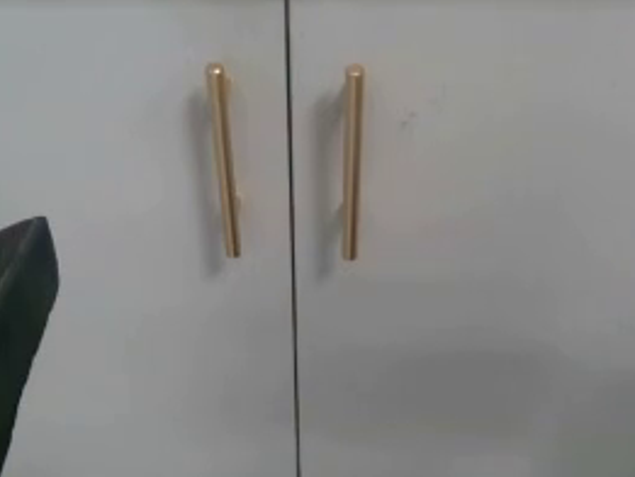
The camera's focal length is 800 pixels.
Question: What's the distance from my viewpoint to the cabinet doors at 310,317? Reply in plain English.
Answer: From where the picture was taken, the cabinet doors at 310,317 is about 658 mm away.

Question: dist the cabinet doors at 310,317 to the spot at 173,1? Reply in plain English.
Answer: A straight line from the cabinet doors at 310,317 to the spot at 173,1 would be 289 mm long.

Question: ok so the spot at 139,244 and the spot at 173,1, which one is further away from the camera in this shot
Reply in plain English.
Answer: Of the spot at 139,244 and the spot at 173,1, the one with the larger depth is the spot at 139,244.

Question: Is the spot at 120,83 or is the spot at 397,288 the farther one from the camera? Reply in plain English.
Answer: Between the spot at 397,288 and the spot at 120,83, the one that lies farther from the camera is the spot at 397,288.

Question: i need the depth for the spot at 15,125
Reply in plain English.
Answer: From where the picture was taken, the spot at 15,125 is about 528 mm away.

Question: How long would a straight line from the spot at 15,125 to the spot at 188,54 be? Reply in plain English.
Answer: The spot at 188,54 lies at a distance from the spot at 15,125 of about 132 mm.

